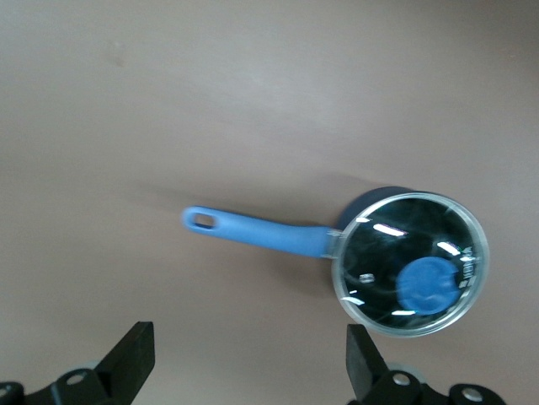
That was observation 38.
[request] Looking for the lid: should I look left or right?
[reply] right
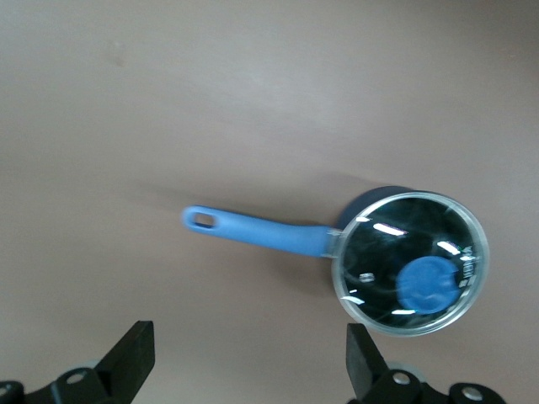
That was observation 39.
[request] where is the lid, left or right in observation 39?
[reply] right
